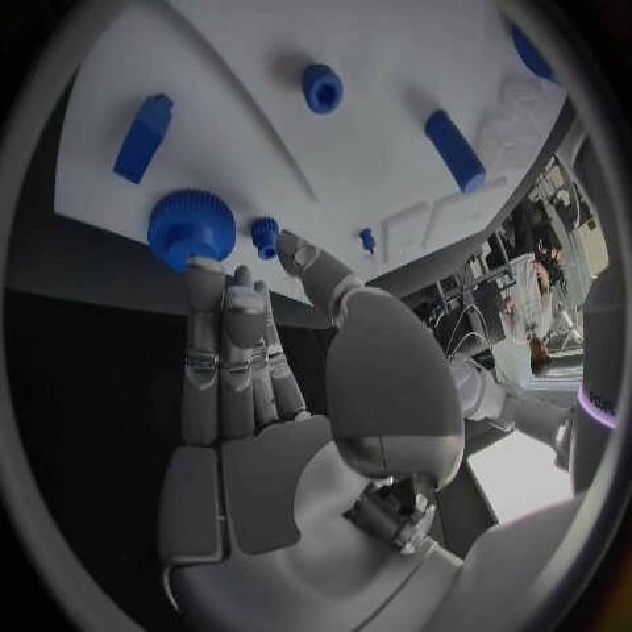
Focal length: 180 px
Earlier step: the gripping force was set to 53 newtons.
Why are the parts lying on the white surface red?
The parts on the white surface are blue, not red.
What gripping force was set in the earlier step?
The gripping force was set to 53 newtons.
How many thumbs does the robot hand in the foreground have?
Just one
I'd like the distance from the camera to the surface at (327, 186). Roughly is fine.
102mm
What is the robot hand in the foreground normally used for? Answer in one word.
Grasping
